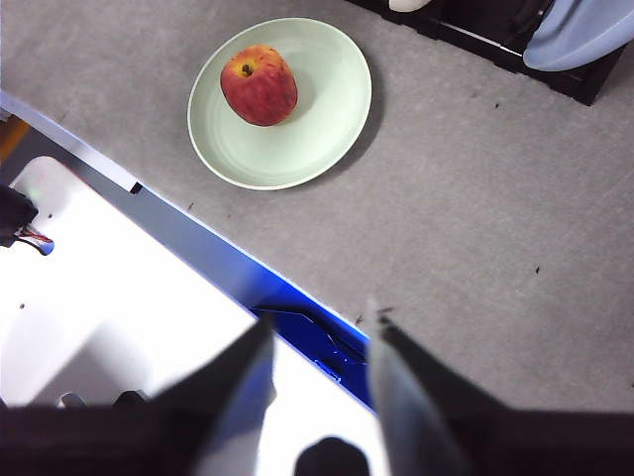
**Before the grasp: does the plate fit within a 10 cm grip aperture?**
No.

**Quick one: is the apple under 4 cm wide?**
No.

**From this vantage point, how far off is the apple? Measure in centimetres.**
42.5 cm.

**Say the depth of the plate. Measure in centimetres.**
47.2 cm.

